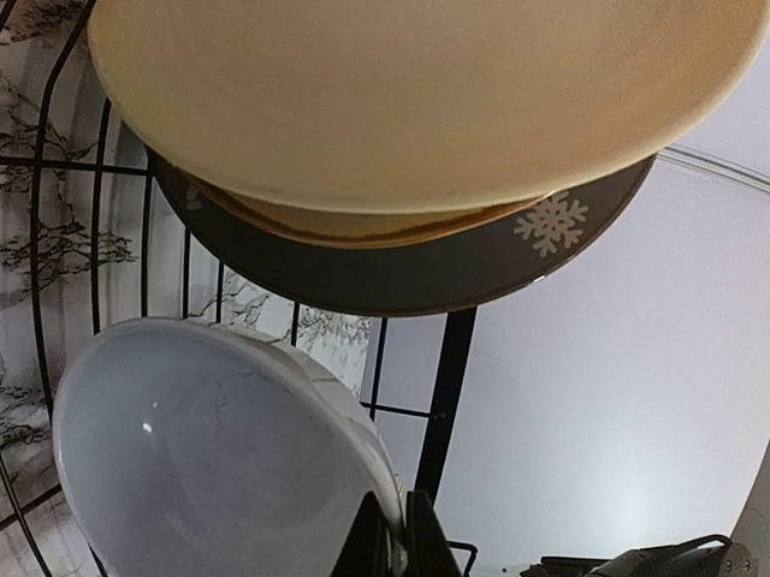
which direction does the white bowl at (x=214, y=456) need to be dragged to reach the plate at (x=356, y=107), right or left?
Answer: right
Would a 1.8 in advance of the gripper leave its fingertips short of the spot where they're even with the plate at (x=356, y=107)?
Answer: no
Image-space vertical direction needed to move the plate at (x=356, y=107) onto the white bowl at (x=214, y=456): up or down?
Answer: down
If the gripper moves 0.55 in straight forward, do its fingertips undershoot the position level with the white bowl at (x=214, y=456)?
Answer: yes
